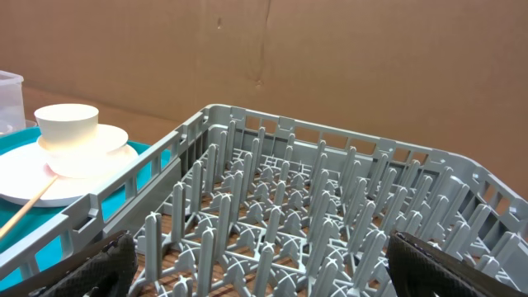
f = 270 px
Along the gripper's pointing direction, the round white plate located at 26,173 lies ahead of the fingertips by 9.3in.
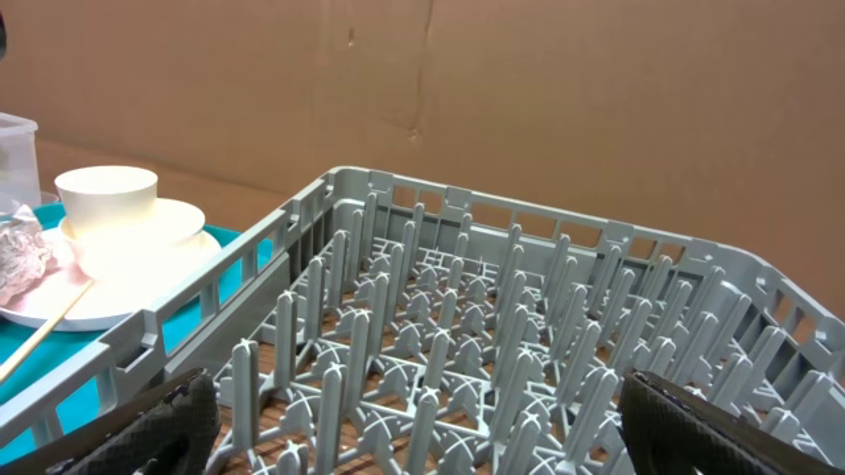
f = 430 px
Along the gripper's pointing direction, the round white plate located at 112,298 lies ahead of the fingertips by 8.6in.
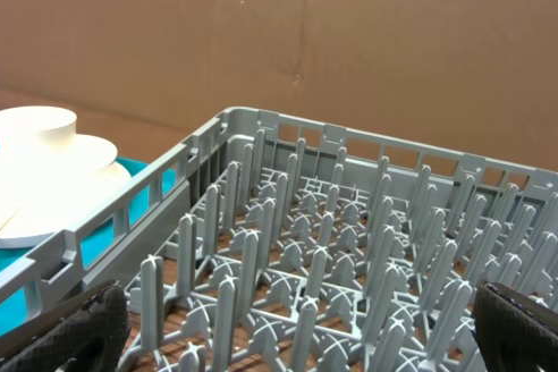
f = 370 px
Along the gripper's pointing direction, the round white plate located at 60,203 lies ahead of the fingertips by 9.6in.
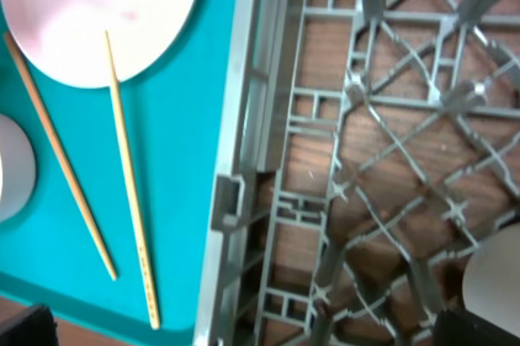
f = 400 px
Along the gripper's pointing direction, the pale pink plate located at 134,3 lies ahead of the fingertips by 10.6in.
